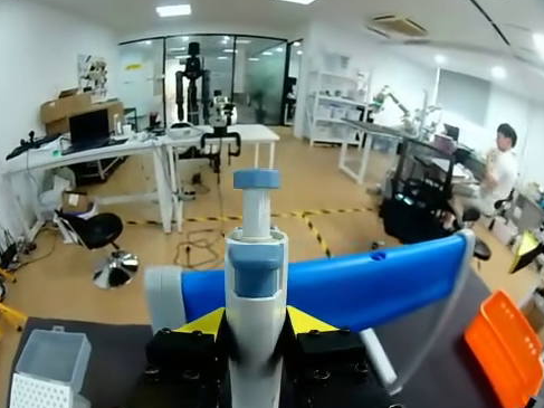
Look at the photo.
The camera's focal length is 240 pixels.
Would the long blue holder at column 377, row 282 be more than 0.1 metres from the camera in this shot? (yes/no)
Yes
hey which is further back, the surface at column 323, row 192 or the surface at column 88, row 285
surface at column 323, row 192
If you measured straight from the long blue holder at column 377, row 282 to the surface at column 203, row 171 with a ruler, what would you get (m)? Just the number.
2.91
From the camera's point of view, is the surface at column 203, row 171 more than 6 metres away? (yes/no)
No
please estimate depth for the surface at column 353, row 112
(Unit: m) Just the number.
4.40
Tell me how far into the scene the surface at column 253, row 135 sits, measured from the camera. (Unit: m) Just the number.
1.65
Which is farther out, the surface at column 126, row 312 or the surface at column 190, row 197?
surface at column 190, row 197
What is the Euclidean distance between the surface at column 253, row 135 and the surface at column 353, row 112 (m)? Just the number.
3.57
